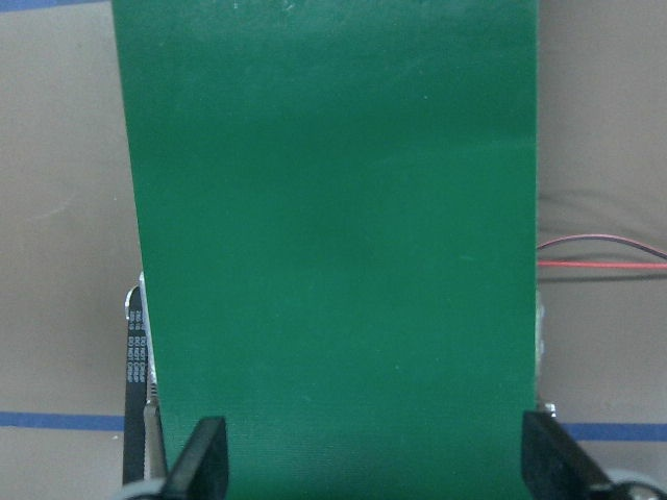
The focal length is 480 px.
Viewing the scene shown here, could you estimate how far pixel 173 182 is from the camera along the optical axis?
0.182 metres

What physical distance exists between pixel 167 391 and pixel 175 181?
8.6 cm

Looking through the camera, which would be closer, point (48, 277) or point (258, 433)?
point (258, 433)

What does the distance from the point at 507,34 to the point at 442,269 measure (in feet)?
0.267

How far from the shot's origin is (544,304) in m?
0.245

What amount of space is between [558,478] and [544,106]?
0.562 feet

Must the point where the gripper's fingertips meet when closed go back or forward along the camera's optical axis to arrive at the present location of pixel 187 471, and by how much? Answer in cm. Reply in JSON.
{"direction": "back", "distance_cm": 4.6}

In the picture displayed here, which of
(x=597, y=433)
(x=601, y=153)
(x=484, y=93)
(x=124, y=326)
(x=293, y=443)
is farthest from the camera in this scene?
(x=124, y=326)

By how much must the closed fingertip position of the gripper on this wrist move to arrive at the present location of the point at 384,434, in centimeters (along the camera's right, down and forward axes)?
(0.7, 1.5, 3.0)

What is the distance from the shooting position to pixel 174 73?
0.175m

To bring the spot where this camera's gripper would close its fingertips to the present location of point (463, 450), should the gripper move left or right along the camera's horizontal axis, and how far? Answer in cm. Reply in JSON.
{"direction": "right", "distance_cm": 3.7}

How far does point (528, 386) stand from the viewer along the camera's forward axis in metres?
0.179

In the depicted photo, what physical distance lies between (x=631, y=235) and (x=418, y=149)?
0.440ft

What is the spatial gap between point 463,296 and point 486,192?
0.038 m

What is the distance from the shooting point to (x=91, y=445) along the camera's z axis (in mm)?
293

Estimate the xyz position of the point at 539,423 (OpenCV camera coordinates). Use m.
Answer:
(0.057, 0.048, 0.135)

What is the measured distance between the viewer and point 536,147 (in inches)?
6.42

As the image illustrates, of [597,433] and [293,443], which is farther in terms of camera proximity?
[597,433]

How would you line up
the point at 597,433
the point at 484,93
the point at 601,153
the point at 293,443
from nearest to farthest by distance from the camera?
the point at 484,93 < the point at 293,443 < the point at 601,153 < the point at 597,433

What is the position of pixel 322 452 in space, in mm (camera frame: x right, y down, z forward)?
(-5, 82, 195)

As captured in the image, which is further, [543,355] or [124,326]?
[124,326]

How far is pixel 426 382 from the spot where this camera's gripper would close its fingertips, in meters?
0.034

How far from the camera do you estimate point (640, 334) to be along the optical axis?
241 millimetres

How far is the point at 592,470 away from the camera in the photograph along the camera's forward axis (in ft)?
0.364

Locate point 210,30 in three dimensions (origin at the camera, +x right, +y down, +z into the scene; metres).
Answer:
(-0.044, -0.077, 0.171)

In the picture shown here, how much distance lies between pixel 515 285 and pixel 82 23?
247 millimetres

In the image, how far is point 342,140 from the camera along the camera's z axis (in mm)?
172
